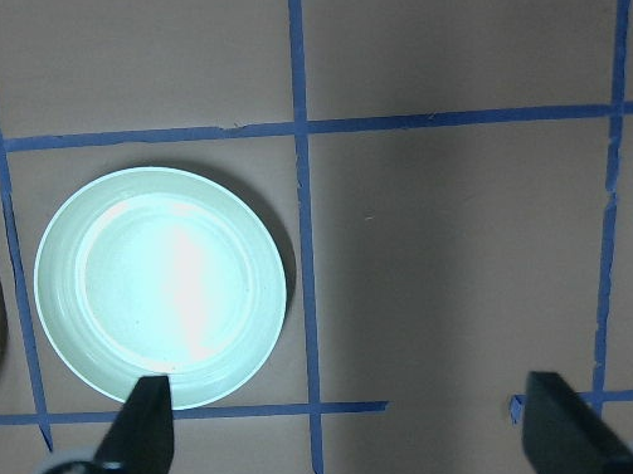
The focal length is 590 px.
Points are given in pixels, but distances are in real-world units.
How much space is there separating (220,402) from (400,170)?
24.7cm

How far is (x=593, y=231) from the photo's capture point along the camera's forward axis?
0.468 metres

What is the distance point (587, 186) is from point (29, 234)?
0.441 metres

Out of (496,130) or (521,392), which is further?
(521,392)

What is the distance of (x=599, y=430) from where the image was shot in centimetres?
11.6

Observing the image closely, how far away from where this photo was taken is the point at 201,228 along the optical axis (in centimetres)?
46.0

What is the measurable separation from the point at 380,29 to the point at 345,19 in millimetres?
27

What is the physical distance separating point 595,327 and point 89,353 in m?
0.415

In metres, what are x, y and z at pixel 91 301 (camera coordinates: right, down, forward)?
(-0.183, 0.052, 0.473)

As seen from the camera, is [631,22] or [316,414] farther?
[316,414]

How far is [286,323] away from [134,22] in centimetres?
26.0

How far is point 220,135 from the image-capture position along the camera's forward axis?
1.481 feet

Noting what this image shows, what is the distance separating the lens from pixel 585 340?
48.7 cm

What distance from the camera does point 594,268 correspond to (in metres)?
0.474

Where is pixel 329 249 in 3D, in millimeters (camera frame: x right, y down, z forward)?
(10, 10, 471)

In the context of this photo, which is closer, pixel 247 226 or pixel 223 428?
pixel 247 226

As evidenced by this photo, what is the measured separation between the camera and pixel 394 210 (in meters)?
0.464

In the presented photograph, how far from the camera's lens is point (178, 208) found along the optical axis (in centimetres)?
45.5

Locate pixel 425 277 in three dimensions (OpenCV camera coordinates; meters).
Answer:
(0.088, 0.032, 0.476)

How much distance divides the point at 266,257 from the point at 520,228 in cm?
20.1

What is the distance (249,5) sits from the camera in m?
0.431
